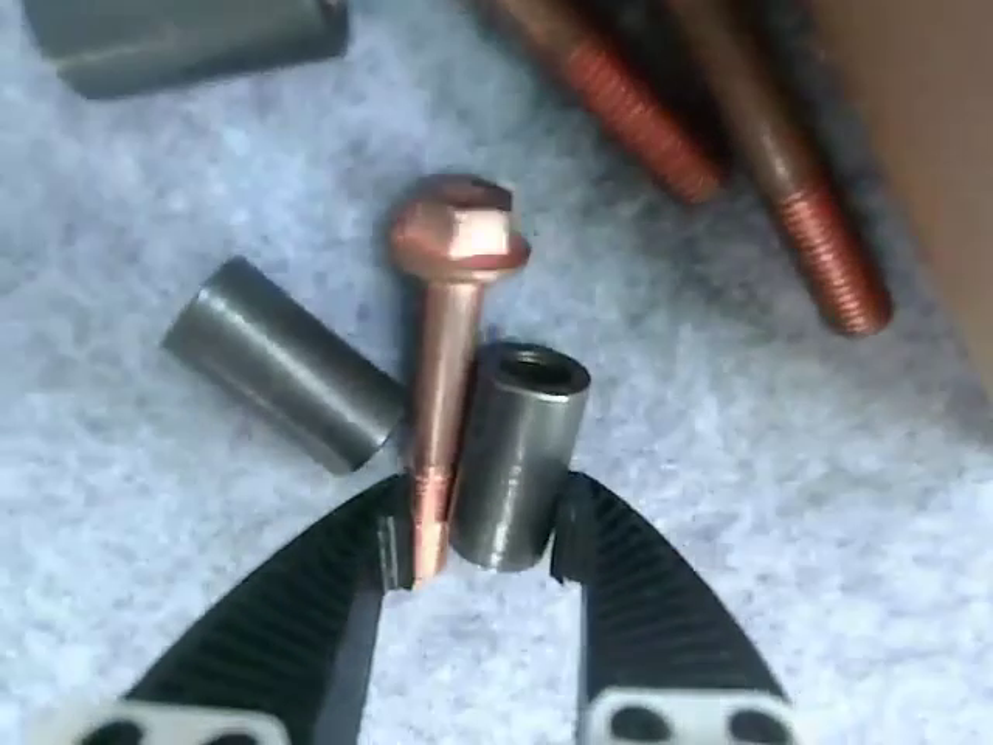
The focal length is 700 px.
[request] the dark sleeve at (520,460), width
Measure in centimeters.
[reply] 2
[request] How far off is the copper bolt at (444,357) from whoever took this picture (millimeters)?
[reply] 124
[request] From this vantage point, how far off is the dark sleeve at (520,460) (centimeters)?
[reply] 12
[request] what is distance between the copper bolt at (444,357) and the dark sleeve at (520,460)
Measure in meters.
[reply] 0.02
